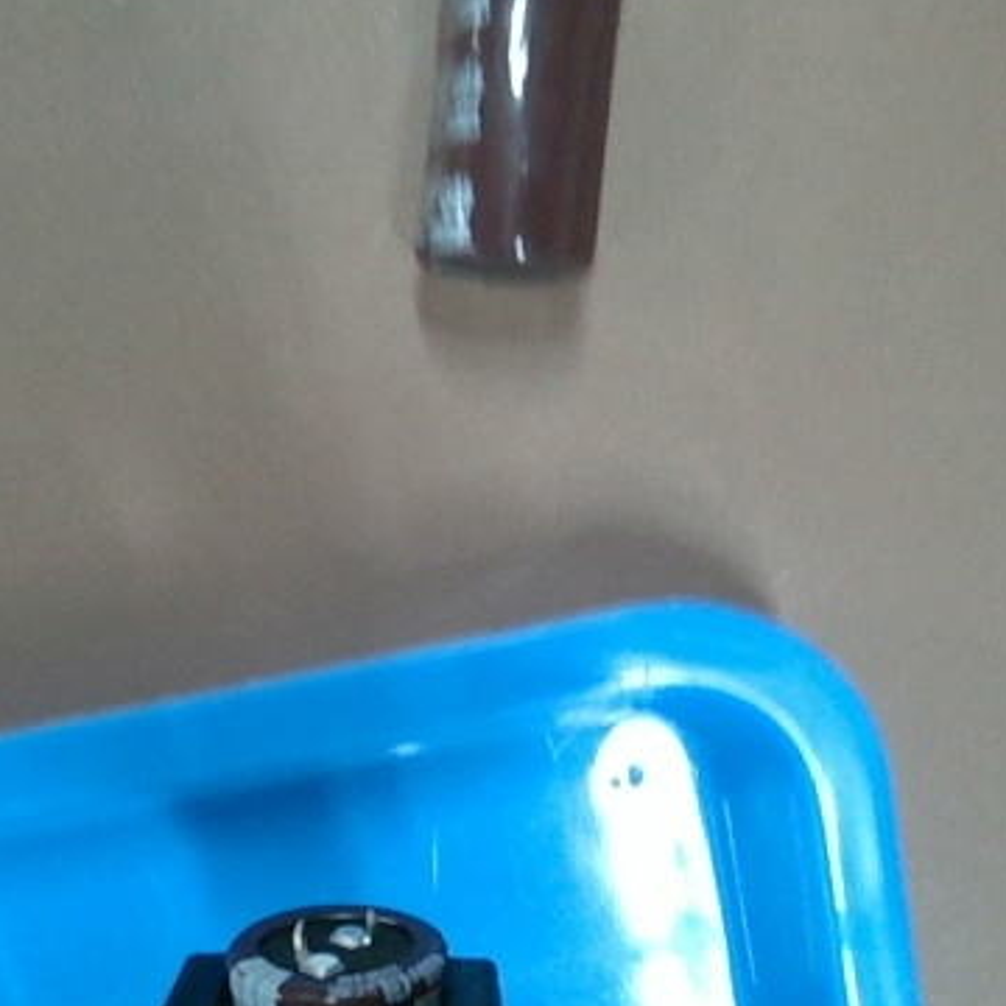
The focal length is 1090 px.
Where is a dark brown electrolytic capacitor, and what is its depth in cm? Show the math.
Location: (523, 79)
Edge pixels: (434, 109), (603, 126)
Size in the image = √((603 − 434)² + (126 − 109)²) = 170 px
Physical size ≈ 2.6 cm
Depth = focal length × physical size / size in the image = 1090 × 2.6 / 170 = 16.7 cm
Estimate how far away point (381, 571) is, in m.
0.202
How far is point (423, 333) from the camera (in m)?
0.194
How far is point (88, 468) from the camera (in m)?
0.199
